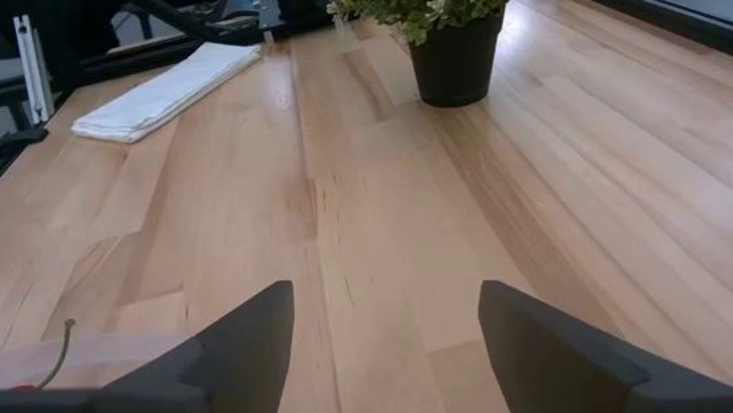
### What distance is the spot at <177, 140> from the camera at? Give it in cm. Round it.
45 cm

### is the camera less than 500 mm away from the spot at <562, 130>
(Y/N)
Y

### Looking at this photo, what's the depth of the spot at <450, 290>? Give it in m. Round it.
0.24 m

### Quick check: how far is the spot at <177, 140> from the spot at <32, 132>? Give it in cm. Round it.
23 cm

